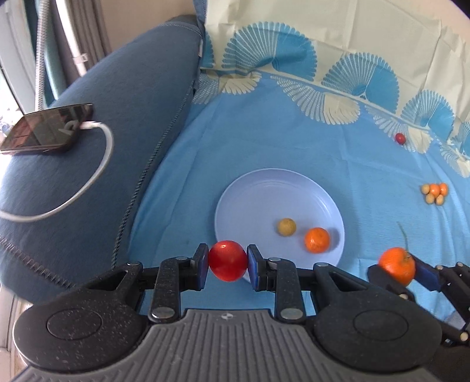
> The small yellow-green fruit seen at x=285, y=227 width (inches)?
about 1.2 in
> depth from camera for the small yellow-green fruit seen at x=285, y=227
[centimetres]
about 30.8 cm
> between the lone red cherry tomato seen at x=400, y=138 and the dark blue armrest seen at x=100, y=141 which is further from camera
the lone red cherry tomato
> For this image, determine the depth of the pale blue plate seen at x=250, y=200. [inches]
about 13.4 in
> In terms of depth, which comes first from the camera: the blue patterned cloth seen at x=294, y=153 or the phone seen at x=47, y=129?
the phone
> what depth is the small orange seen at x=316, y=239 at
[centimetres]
about 28.8 cm
